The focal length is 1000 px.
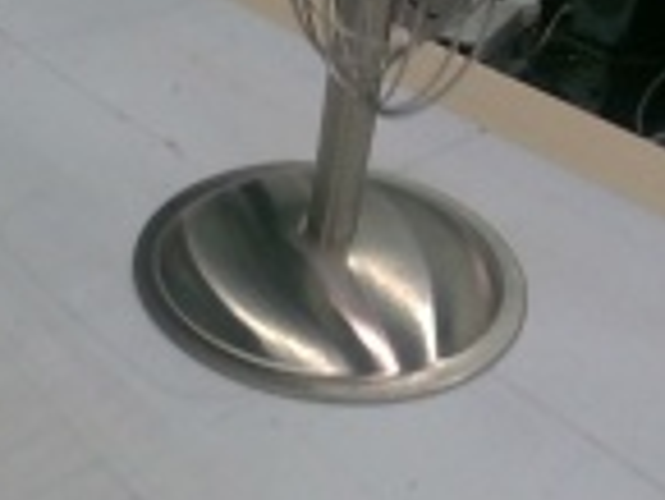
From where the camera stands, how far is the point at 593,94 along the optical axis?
175.3 cm

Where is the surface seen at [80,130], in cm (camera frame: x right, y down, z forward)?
(-11.8, -5.7, 46.2)

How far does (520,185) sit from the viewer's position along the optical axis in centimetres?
45.8

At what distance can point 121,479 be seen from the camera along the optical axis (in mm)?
296

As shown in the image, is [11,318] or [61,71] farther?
[61,71]

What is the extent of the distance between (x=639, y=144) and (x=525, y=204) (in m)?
0.082

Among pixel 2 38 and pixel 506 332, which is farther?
pixel 2 38

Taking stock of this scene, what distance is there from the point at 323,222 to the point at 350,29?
0.075 meters

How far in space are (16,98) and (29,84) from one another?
0.052 feet

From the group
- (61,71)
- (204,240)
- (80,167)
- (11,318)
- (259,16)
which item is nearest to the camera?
(11,318)

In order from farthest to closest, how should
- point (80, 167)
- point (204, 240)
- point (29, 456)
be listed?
point (80, 167) > point (204, 240) > point (29, 456)

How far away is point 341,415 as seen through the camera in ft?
1.090

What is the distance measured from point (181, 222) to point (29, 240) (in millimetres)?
61

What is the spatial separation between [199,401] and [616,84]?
1.506m

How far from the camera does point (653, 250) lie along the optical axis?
42.9 cm

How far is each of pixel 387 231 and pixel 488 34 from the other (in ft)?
4.809

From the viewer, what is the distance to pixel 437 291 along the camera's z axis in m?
0.379

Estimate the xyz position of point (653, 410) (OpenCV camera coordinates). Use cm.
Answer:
(10.1, 5.3, 35.3)

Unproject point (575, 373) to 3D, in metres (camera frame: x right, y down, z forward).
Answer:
(0.079, 0.043, 0.362)

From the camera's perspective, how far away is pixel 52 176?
16.85 inches

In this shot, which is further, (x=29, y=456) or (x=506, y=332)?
(x=506, y=332)

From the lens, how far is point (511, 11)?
74.14 inches

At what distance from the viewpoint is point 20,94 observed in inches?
19.14
